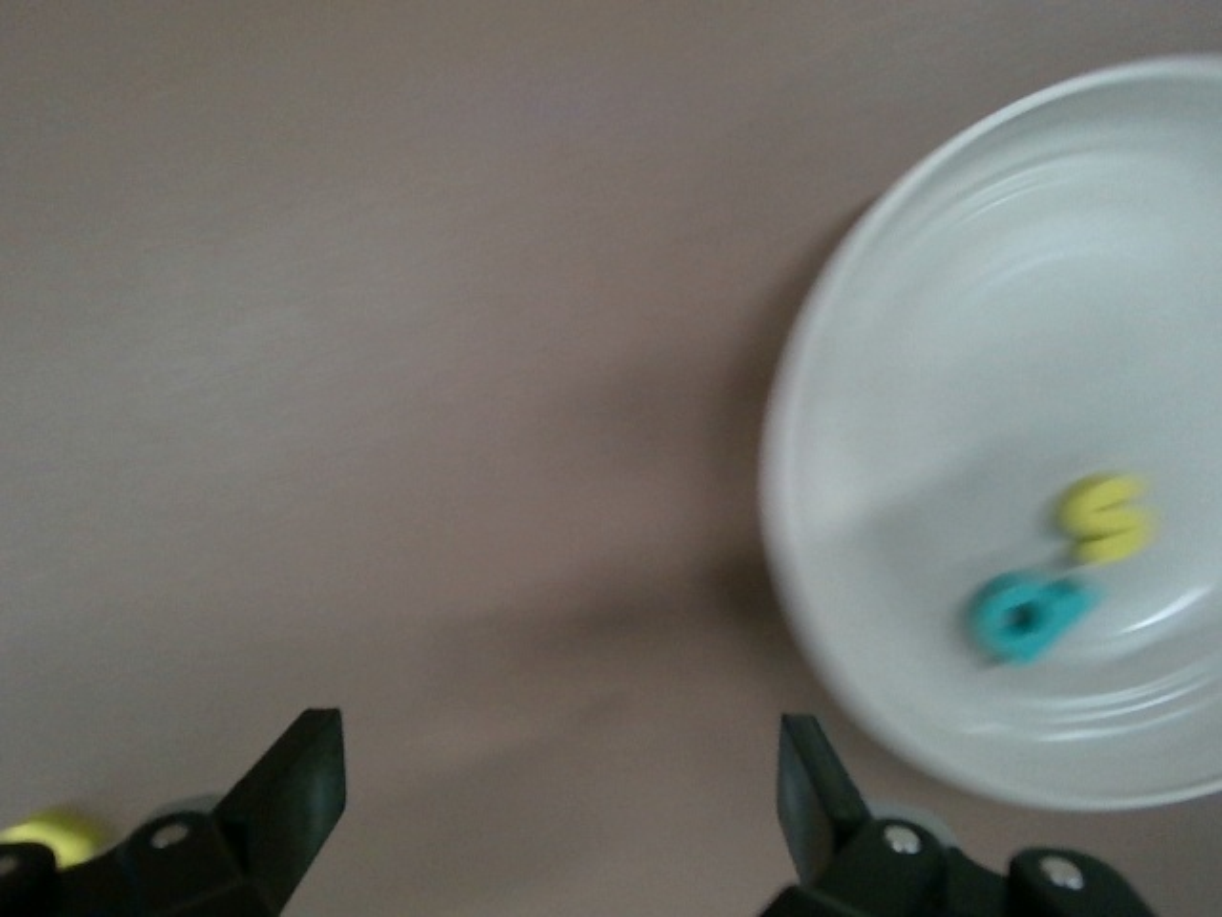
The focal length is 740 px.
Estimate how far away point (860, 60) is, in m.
0.202
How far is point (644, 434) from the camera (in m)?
0.217
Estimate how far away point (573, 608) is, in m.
0.226
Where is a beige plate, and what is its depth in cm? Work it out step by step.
Location: (955, 323)
Edge pixels: (990, 117), (990, 795)
Apparent size = 795 - 117 = 678 px
True size ≈ 18.8 cm
Depth = focal length * true size / apparent size = 740 * 18.8 / 678 = 20.5 cm
